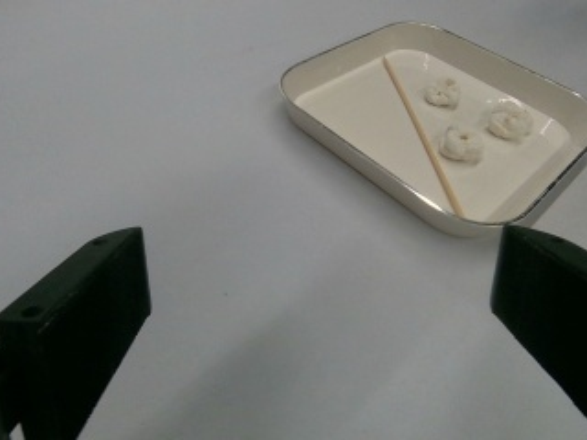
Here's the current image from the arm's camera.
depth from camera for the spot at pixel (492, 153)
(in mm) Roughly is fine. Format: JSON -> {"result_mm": 231}
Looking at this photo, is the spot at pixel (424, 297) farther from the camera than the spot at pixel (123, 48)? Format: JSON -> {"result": false}
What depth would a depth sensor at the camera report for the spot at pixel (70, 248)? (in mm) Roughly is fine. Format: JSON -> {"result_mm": 168}
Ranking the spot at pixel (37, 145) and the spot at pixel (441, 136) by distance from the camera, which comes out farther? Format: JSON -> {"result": "spot at pixel (441, 136)"}
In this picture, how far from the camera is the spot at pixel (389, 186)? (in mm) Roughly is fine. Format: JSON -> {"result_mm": 194}
